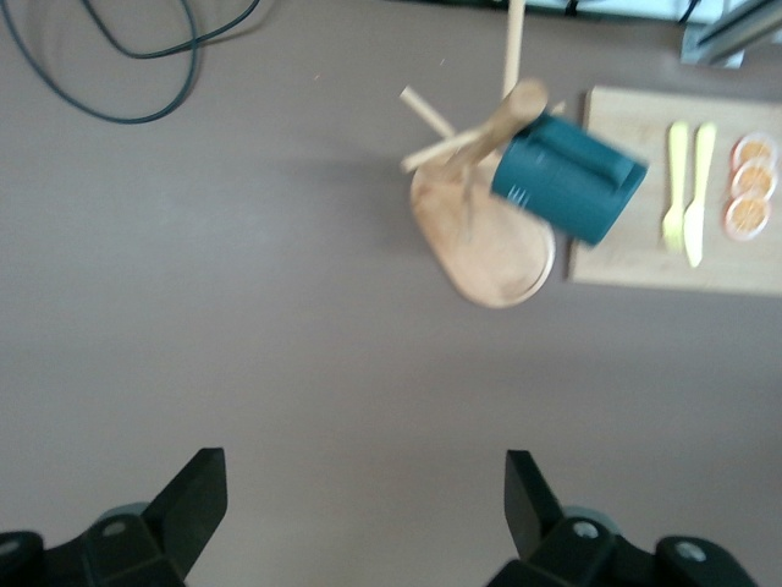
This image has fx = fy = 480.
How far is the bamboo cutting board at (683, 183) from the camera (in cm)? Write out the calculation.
Physical size ≈ 23.8 cm
Endpoints: (675, 287), (690, 97)
Size in pixels = √((690 - 675)² + (287 - 97)²) = 191 px
Depth = focal length · physical size / size in pixels = 480 · 23.8 / 191 = 59.8 cm
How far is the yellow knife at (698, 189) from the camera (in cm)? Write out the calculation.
Physical size ≈ 17.3 cm
Endpoints: (690, 263), (706, 123)
Size in pixels = √((706 - 690)² + (263 - 123)²) = 141 px
Depth = focal length · physical size / size in pixels = 480 · 17.3 / 141 = 58.9 cm
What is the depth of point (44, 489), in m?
0.59
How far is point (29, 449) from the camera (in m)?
0.58
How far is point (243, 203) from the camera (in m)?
0.58
